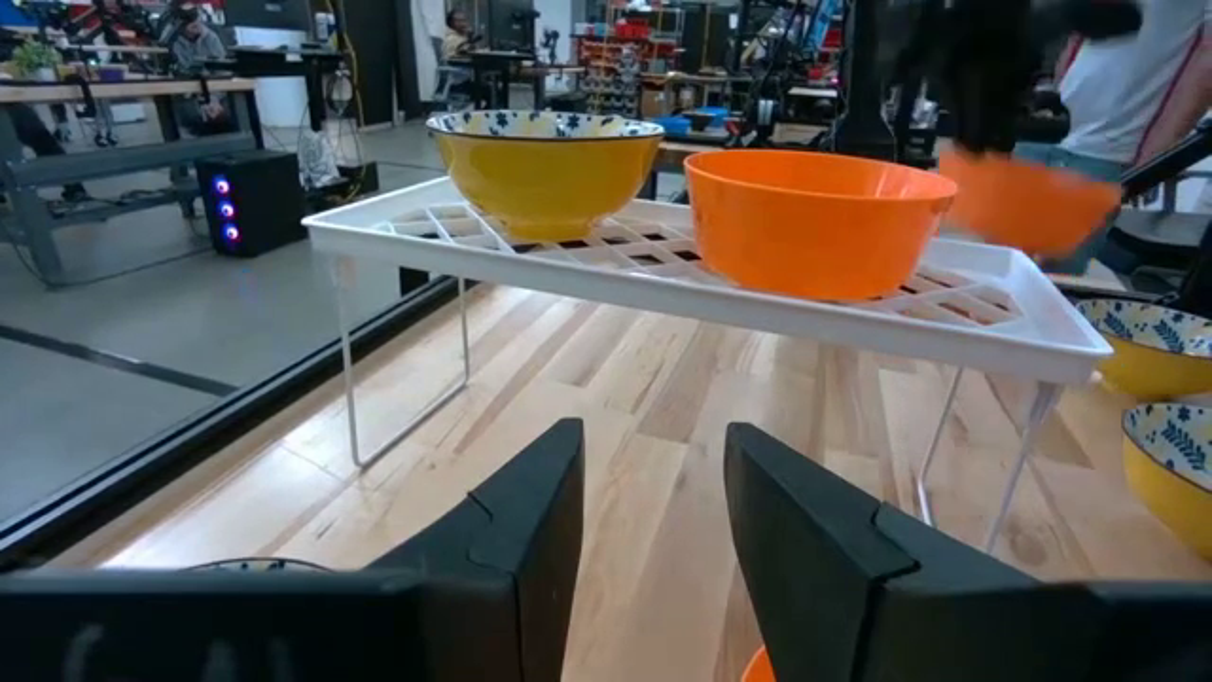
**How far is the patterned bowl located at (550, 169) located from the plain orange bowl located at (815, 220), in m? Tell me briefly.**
roughly 0.119 m

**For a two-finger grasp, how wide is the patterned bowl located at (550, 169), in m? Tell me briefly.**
About 0.096 m across.

